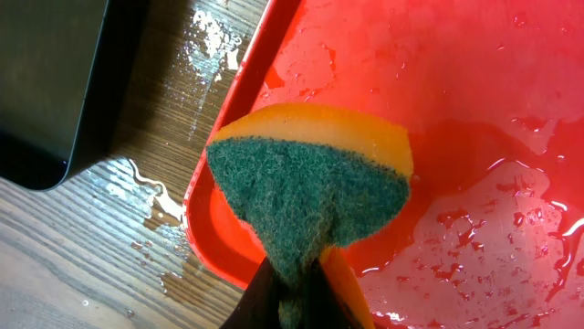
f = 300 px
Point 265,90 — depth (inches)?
about 7.4 in

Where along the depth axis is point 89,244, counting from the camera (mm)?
about 228 mm

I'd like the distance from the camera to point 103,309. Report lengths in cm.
about 24.1 cm

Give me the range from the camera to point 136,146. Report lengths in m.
about 0.206 m

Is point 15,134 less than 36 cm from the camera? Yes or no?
yes

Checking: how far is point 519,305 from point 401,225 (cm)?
about 10.1 cm

